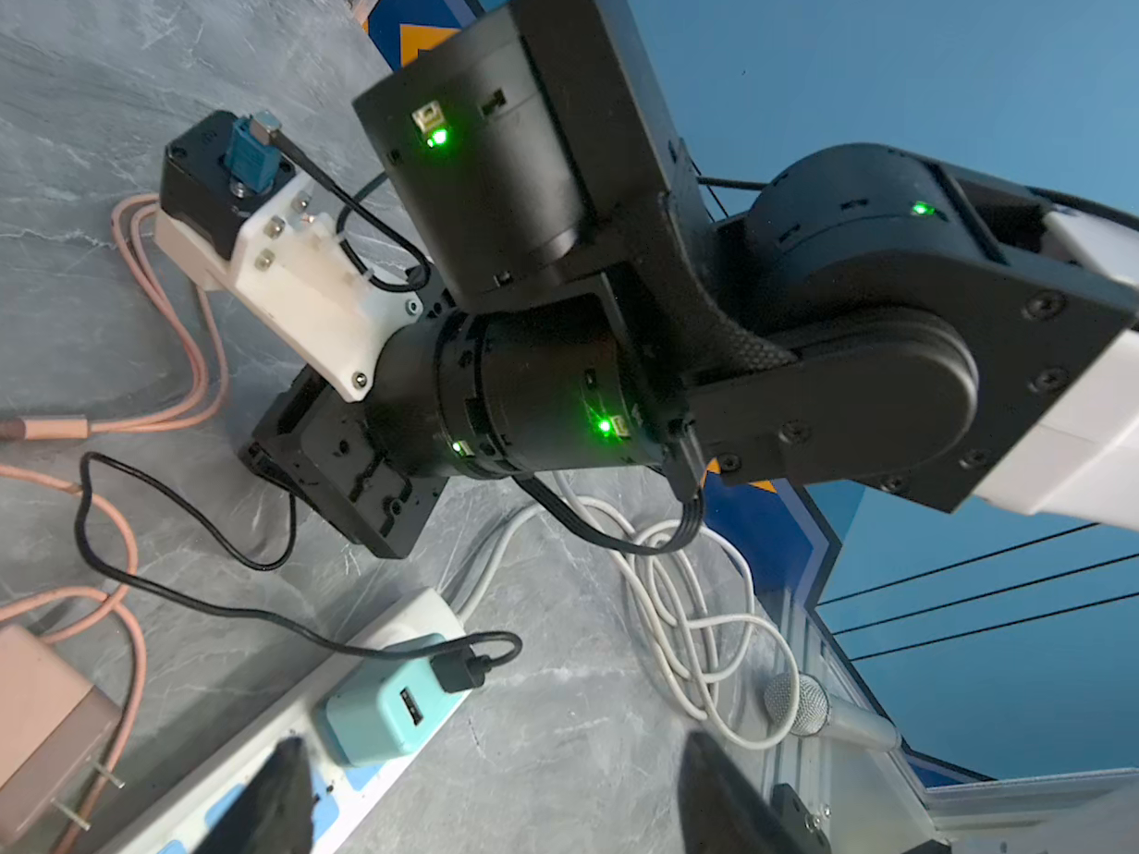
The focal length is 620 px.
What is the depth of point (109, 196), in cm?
31.1
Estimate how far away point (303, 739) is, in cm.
23.7
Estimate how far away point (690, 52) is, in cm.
51.8
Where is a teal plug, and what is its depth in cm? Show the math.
Position in the image: (383, 713)
Edges: (335, 740), (436, 677)
Size in pixels = √((436 − 335)² + (740 − 677)²) = 119 px
Physical size ≈ 4.3 cm
Distance = focal length × physical size / size in pixels = 620 × 4.3 / 119 = 22.4 cm
